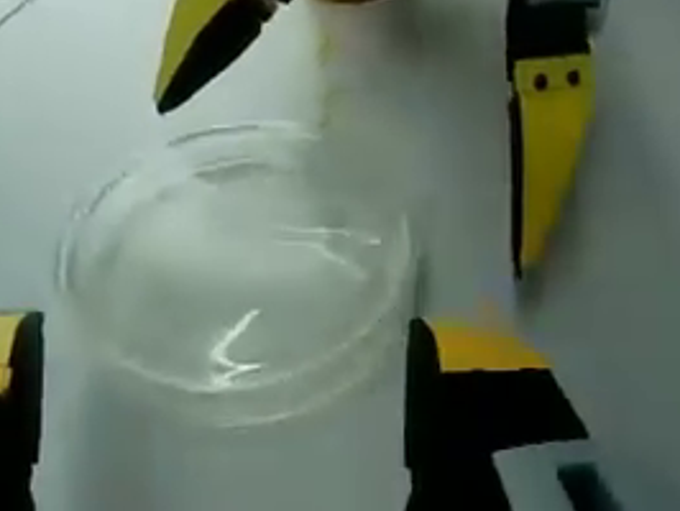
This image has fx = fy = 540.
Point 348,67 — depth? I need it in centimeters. Around 24.6 cm
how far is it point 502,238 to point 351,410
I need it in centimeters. Around 7.6 cm
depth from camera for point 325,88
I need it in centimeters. Around 23.5 cm
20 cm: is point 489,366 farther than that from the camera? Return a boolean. False
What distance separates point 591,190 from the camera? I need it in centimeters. Around 19.2 cm
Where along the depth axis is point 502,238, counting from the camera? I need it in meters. Around 0.182 m
